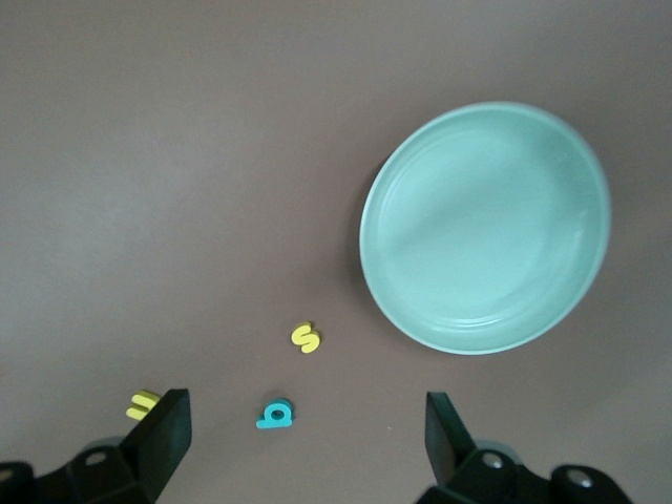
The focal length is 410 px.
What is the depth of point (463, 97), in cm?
31.3
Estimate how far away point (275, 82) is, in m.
0.30
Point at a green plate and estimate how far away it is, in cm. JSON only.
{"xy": [485, 226], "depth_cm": 33.4}
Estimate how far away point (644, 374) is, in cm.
38.0
